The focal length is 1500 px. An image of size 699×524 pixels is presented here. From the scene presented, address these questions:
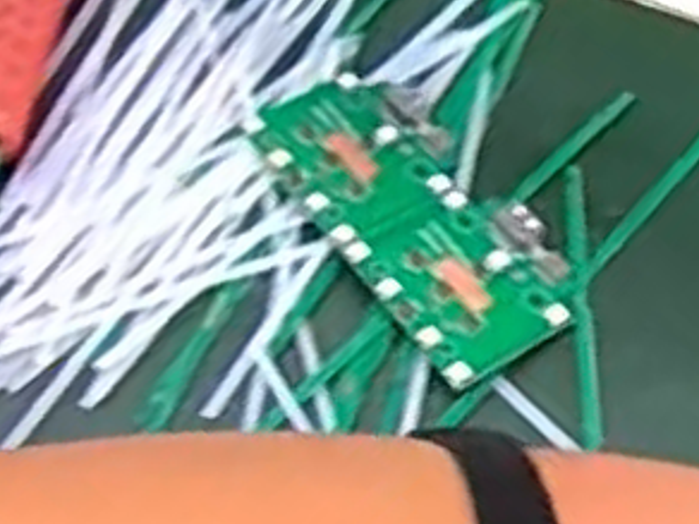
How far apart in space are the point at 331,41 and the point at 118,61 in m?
0.07

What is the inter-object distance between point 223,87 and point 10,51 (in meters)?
0.07

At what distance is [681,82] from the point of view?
492 millimetres

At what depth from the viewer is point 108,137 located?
19.80 inches

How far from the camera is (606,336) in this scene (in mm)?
445

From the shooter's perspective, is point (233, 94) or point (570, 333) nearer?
point (570, 333)

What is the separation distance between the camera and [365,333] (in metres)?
0.45

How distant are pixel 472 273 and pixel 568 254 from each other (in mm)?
31

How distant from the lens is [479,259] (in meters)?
0.46

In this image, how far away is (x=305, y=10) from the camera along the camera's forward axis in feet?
1.73

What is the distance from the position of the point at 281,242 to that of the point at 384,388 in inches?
2.43

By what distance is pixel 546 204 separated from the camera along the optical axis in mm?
466

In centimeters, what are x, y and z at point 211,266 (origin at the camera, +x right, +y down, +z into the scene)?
(-4.3, 0.2, 47.1)

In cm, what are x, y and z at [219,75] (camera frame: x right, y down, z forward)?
(-4.3, -6.3, 51.1)

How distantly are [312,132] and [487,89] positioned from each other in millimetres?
62

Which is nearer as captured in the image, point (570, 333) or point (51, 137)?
point (570, 333)

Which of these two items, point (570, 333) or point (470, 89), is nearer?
point (570, 333)

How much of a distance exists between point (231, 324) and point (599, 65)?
0.15 metres

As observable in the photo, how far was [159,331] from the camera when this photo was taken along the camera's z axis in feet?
1.52

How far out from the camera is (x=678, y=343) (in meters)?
0.45

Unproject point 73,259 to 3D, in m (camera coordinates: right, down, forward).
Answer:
(-0.086, -0.001, 0.478)
